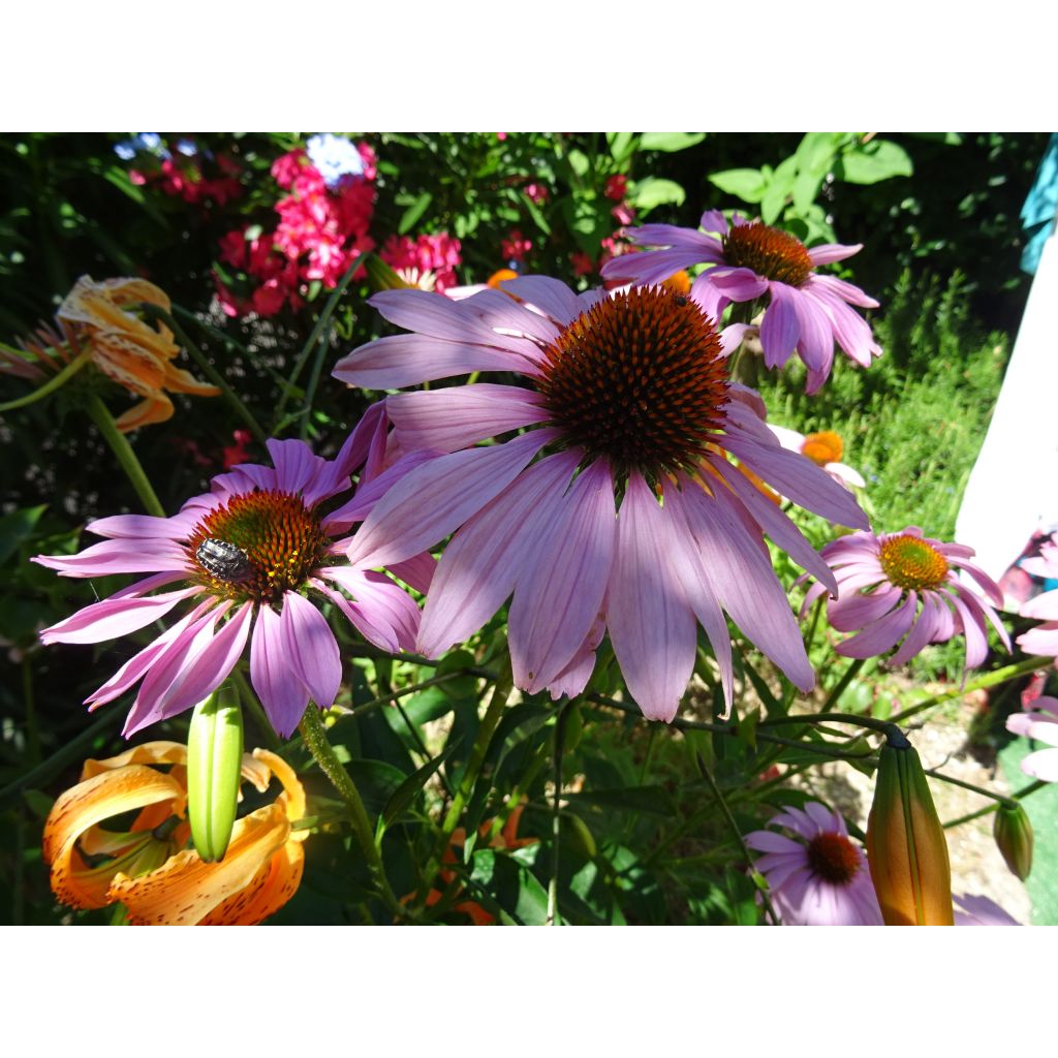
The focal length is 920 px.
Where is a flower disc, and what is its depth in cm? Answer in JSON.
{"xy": [638, 382], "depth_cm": 18.3}
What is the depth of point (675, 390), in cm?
18.3
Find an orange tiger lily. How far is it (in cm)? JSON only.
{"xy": [164, 839], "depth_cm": 20.2}
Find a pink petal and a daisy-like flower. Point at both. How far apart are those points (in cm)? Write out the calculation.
Pink petal: pixel (649, 608), depth ~ 15.6 cm
Daisy-like flower: pixel (592, 463), depth ~ 18.0 cm
Offset in the image plane ~ 2.7 cm
Depth offset = 18.0 - 15.6 = 2.4 cm
Distance = sqrt(offset in the image plane**2 + depth offset**2) = sqrt(2.7**2 + 2.4**2) = 3.6 cm
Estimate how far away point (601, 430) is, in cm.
18.3
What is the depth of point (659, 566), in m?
0.161
